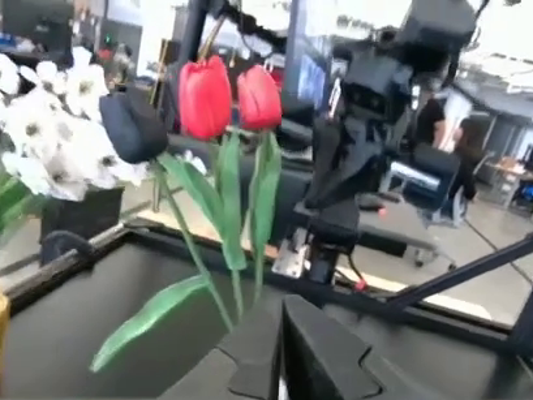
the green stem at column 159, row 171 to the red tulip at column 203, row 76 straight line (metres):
0.066
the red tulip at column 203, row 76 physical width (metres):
0.033
